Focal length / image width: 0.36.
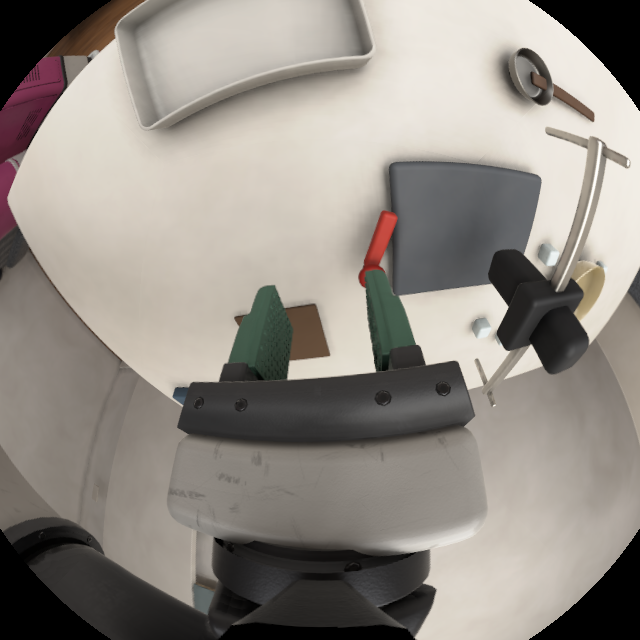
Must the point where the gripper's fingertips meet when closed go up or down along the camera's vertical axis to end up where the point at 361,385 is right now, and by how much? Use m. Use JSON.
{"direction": "down", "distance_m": 0.028}

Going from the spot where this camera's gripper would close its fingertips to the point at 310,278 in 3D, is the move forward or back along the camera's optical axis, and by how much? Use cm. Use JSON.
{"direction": "forward", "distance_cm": 9.4}

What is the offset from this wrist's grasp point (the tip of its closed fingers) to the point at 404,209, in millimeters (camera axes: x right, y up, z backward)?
(62, 75, -23)

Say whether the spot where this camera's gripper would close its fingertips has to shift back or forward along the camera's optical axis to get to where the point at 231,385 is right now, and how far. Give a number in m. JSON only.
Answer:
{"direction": "back", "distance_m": 0.059}

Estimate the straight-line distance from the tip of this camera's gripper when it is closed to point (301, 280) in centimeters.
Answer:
10.2

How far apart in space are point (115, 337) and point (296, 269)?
0.360 m

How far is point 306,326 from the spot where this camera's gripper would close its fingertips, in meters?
0.140

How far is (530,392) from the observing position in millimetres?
936

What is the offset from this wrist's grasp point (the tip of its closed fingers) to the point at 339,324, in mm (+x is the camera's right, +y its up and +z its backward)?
(20, -15, -144)

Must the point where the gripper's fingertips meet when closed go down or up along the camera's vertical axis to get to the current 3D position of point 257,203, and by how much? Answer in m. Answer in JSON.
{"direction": "up", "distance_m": 0.085}

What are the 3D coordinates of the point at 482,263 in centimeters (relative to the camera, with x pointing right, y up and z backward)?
(16.2, 5.6, -18.5)

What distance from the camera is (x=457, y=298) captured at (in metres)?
0.244

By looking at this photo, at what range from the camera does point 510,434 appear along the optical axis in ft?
2.740

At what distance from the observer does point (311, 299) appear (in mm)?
245

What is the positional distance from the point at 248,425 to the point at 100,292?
1.119 ft

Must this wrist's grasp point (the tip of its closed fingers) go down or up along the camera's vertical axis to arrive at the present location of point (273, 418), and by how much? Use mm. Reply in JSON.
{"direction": "down", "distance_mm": 38}

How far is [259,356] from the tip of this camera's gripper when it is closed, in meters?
0.054

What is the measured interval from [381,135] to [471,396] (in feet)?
4.466

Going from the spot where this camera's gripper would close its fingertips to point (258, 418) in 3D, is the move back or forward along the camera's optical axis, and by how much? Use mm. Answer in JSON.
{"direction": "back", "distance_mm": 69}

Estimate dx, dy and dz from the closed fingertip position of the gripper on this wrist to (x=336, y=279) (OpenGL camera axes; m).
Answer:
(0.014, 0.031, -0.095)
